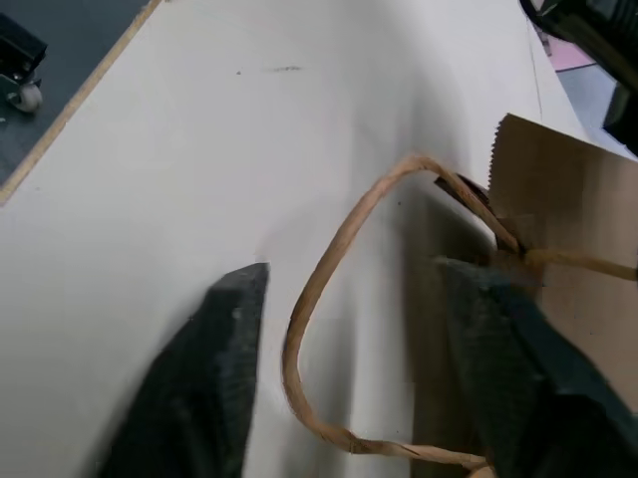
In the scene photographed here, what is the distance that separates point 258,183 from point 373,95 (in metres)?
0.089

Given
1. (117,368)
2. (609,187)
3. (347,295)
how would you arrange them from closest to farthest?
(117,368), (347,295), (609,187)

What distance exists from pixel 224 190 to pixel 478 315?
7.0cm

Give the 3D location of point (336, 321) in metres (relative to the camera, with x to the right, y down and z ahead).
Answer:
(0.007, 0.025, 0.119)

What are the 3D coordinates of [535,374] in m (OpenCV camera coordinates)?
(0.035, 0.021, 0.062)

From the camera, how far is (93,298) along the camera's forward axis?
0.079 m

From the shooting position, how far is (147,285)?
0.085 meters

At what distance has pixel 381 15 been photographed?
0.671 ft

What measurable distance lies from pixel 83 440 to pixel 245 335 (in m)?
0.035

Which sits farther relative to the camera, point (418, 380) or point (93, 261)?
point (418, 380)

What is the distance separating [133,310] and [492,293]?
74mm

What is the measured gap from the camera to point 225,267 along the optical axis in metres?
0.099

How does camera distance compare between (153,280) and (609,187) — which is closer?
(153,280)

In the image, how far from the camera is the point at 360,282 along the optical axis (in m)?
0.133

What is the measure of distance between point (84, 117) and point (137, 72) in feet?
0.065

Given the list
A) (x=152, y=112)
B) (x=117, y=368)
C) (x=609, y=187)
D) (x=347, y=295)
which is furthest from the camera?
(x=609, y=187)

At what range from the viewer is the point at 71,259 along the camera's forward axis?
7.8cm

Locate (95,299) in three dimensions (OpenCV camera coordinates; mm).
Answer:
(-44, 12, 79)

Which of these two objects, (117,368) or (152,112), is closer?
(117,368)

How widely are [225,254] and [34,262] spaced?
0.040m

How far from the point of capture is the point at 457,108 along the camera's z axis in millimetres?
247

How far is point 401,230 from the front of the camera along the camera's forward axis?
0.159 m

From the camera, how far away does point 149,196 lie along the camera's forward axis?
92mm
